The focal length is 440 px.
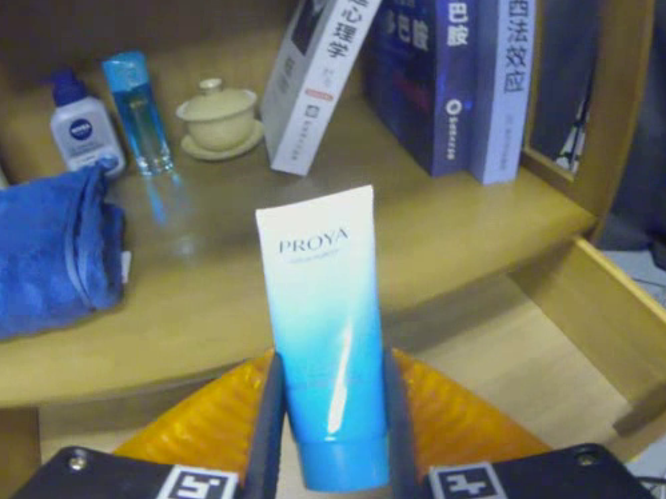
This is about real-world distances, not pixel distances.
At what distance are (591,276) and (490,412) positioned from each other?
0.853ft

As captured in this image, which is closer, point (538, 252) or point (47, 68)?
point (538, 252)

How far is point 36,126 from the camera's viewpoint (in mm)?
399

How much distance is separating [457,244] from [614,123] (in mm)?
155

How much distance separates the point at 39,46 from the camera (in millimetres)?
341

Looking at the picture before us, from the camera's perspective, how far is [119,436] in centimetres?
31.2

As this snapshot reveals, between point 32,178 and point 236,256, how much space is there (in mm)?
339

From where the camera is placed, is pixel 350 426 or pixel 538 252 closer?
pixel 350 426

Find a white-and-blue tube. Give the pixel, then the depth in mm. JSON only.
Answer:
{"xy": [326, 323], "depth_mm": 144}

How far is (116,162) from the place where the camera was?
0.41 metres

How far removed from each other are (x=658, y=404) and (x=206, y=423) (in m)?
0.33

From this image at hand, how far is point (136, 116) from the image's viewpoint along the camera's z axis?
1.205 feet

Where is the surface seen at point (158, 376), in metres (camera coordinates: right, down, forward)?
(-0.101, 0.089, 0.234)

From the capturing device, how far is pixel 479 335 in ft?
1.21

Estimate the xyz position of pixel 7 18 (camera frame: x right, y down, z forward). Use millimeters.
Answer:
(-354, -264, 301)

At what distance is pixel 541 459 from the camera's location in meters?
0.07

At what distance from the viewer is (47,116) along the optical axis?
15.65 inches
